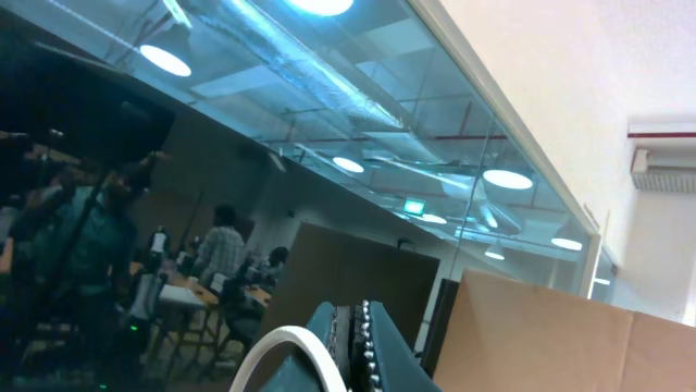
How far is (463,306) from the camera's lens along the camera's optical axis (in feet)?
3.356

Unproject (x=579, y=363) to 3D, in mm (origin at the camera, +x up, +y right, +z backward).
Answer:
(-388, 532, -814)

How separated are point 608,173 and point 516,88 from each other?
1608 millimetres

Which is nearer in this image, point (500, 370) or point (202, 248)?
point (202, 248)

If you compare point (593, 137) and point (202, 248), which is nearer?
point (202, 248)

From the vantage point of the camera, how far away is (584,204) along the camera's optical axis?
6.396 feet

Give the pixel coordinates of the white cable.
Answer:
(287, 333)

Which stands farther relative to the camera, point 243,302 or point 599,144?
point 599,144

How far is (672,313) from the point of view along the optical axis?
277.2cm

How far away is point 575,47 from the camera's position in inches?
59.75

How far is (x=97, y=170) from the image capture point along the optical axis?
1.550 feet

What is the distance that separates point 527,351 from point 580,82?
1317mm

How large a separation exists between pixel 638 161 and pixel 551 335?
2.700m

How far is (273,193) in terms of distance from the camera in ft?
2.178

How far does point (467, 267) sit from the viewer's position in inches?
41.75

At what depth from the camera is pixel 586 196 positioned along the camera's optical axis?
1.954m

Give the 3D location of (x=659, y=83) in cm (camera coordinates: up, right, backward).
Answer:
(67.5, 184.4, -208.6)

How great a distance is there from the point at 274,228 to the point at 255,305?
0.149 meters
